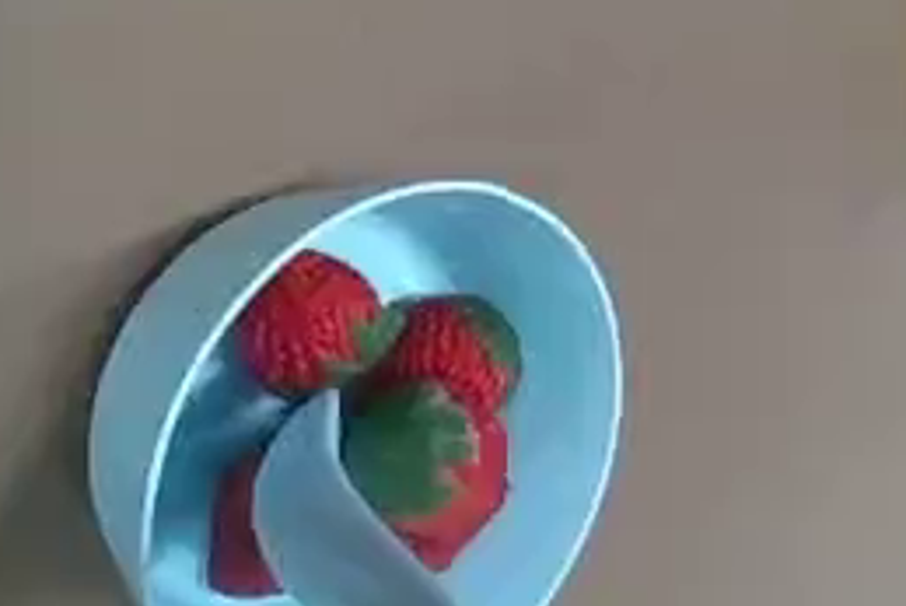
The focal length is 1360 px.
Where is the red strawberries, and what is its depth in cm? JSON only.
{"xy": [313, 320], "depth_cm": 27.0}
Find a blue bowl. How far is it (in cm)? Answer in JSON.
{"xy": [557, 327], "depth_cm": 31.0}
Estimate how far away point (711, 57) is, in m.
0.39
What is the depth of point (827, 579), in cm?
49.6
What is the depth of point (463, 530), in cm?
30.6
